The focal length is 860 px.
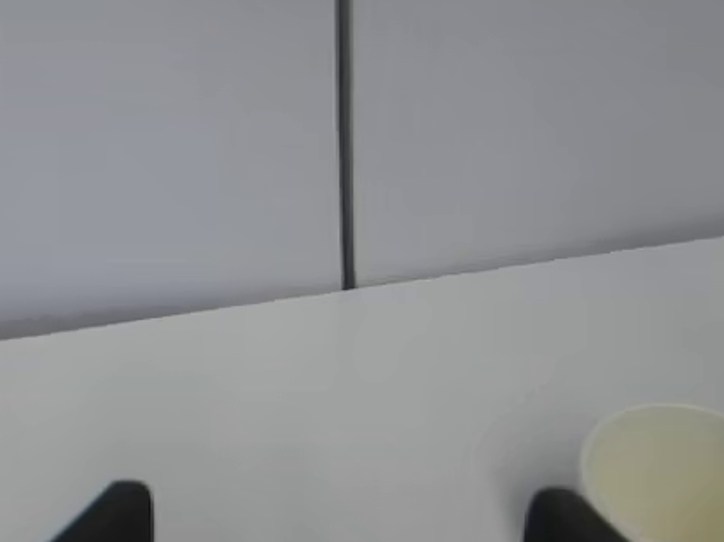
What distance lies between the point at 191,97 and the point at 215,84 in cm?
1.4

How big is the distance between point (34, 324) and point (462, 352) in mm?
262

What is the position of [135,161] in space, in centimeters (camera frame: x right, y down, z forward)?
(-12.3, -5.9, 46.6)

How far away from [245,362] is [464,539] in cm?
16.5

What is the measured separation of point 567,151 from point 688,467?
22.3cm

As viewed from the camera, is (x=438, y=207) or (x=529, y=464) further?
(x=438, y=207)

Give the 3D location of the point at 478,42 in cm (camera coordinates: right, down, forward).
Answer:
(6.1, -12.0, 46.1)

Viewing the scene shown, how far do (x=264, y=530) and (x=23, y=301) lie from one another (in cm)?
22.0

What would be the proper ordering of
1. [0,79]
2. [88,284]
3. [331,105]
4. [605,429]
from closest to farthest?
1. [605,429]
2. [0,79]
3. [331,105]
4. [88,284]

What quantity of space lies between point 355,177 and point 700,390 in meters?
0.219

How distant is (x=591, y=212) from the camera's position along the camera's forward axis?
54.9 cm

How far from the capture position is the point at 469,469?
423 millimetres

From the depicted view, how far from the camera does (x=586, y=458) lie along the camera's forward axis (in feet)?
1.078

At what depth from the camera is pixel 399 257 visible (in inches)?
21.21

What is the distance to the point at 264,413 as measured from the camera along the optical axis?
0.457m

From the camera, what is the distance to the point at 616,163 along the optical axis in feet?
1.738

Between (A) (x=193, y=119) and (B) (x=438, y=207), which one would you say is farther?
(B) (x=438, y=207)

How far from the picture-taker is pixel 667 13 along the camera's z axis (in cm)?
47.4

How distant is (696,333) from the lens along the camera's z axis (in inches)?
19.60

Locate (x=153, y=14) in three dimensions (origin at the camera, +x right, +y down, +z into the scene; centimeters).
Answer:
(-10.1, -12.4, 41.9)

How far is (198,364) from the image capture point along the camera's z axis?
1.603 feet

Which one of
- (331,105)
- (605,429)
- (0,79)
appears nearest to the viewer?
(605,429)

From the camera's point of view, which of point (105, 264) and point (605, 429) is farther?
point (105, 264)
